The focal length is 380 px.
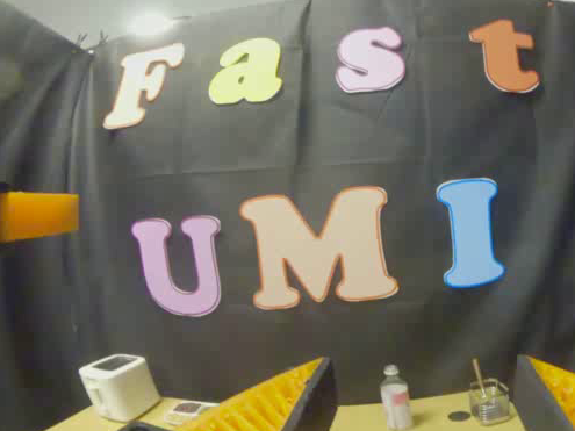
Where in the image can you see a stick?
(478, 373)

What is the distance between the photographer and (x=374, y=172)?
0.917m

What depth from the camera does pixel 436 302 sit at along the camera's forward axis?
2.833ft

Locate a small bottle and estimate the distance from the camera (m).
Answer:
[396,397], 0.699 m

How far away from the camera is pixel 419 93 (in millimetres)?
904

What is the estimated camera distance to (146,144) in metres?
1.008

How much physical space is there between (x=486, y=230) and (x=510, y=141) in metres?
0.284

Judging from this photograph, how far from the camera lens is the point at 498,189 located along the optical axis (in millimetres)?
834

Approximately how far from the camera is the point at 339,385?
0.909m

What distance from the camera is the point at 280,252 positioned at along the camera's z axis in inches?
37.41

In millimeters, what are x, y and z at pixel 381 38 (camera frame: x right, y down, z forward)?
(234, -579, 946)

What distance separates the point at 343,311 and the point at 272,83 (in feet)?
2.361

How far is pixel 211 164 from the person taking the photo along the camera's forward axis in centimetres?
99.1

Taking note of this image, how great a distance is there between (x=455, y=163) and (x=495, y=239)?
25.0cm

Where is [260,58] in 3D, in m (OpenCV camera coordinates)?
(-0.109, -0.503, 1.007)

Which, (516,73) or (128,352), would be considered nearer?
(516,73)

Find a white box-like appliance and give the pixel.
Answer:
[119,387]

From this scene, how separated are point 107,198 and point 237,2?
199.1 centimetres

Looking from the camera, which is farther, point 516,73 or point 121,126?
point 121,126
